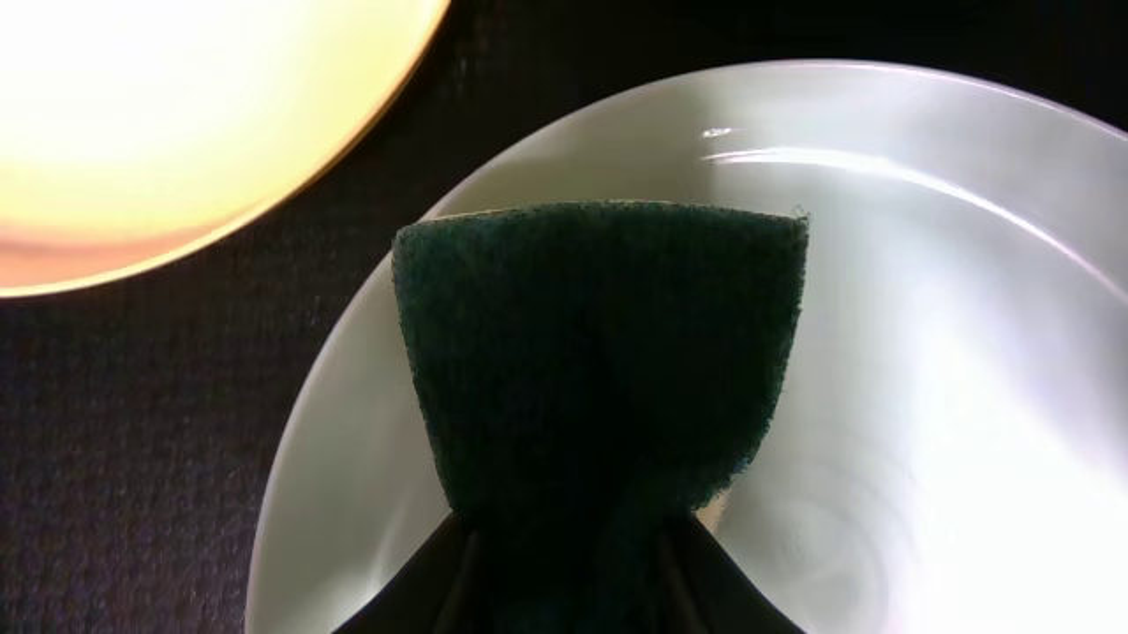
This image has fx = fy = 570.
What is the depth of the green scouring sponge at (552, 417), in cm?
8.0
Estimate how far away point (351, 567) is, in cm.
11.5
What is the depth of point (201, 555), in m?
0.117
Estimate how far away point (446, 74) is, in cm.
11.7
